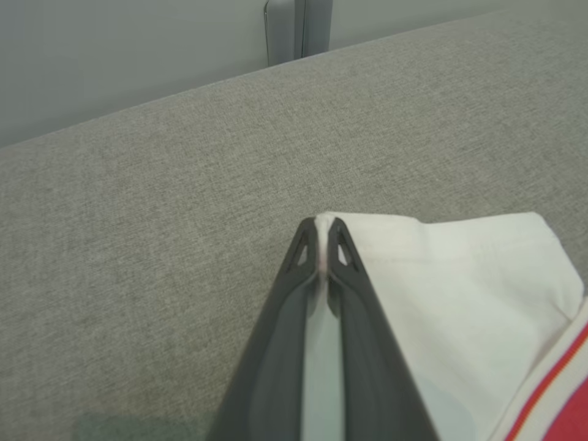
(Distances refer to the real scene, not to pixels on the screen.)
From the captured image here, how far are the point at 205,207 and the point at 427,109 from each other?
0.132 metres

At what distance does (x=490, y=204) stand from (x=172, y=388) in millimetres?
159

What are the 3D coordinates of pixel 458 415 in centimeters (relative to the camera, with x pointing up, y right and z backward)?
(-7.2, 6.0, -10.4)

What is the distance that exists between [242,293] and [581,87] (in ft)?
0.783

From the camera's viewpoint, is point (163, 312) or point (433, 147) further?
point (433, 147)

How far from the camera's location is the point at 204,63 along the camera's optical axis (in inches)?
16.96

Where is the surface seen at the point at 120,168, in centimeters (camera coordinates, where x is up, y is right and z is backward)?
(2.6, -8.5, -15.1)

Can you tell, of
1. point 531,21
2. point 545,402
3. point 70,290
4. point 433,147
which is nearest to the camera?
point 545,402

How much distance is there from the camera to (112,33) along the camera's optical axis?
1.150ft

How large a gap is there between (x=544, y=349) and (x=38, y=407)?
19.6 cm

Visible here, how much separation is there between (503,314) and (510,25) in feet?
0.700

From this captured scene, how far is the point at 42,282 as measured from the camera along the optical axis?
12.9cm

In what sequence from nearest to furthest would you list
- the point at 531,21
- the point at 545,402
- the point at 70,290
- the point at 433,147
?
the point at 545,402 → the point at 70,290 → the point at 433,147 → the point at 531,21

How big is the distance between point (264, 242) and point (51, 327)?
91 millimetres

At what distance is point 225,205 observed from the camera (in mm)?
140

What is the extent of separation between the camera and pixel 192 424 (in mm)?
109

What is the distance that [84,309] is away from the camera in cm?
12.4

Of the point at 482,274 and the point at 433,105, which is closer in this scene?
the point at 482,274

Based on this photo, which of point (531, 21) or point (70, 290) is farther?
point (531, 21)

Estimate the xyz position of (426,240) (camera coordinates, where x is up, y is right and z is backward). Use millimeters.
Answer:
(-9, 60, -129)

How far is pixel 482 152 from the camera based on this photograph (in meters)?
0.148

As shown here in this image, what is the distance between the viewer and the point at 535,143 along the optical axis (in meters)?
0.150

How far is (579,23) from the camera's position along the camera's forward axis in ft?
0.653
